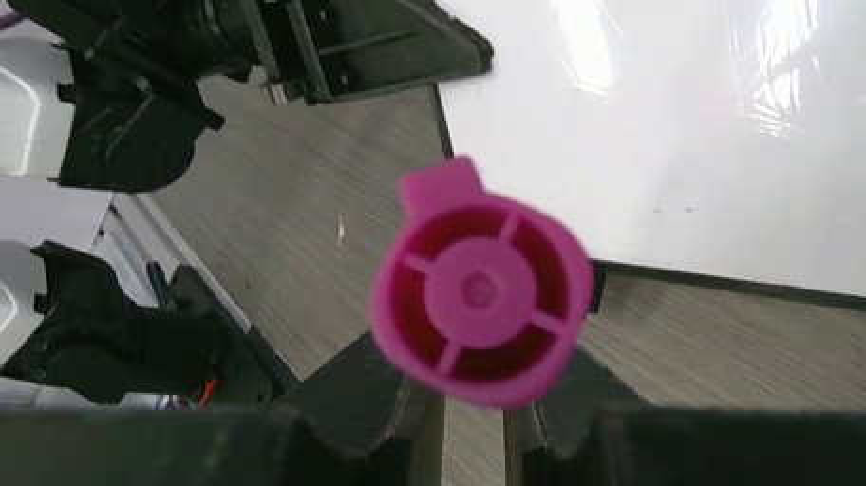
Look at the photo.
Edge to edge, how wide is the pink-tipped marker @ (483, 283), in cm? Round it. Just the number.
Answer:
2
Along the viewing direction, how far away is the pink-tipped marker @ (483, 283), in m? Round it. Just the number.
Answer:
0.07
